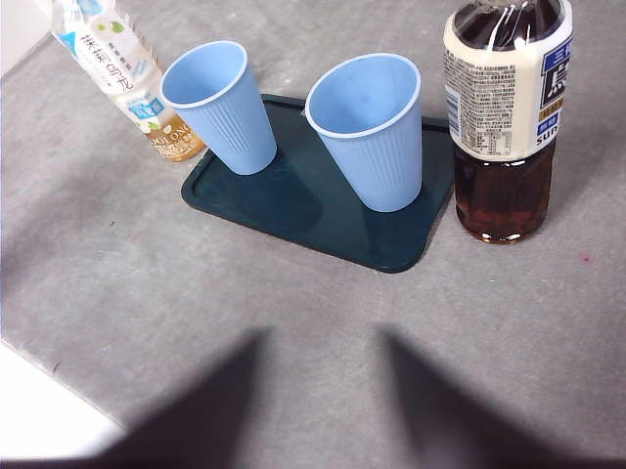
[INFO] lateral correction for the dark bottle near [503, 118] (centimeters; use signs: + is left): -10
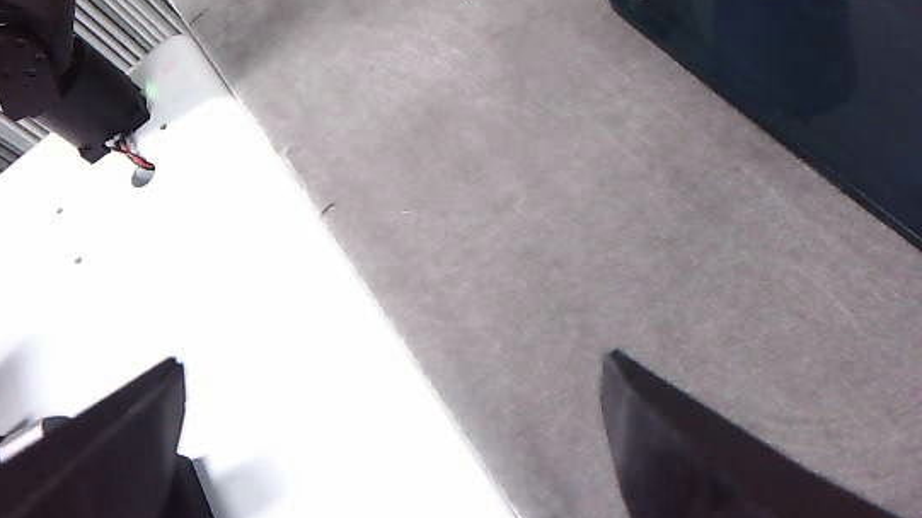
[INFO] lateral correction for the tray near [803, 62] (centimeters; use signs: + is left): -19
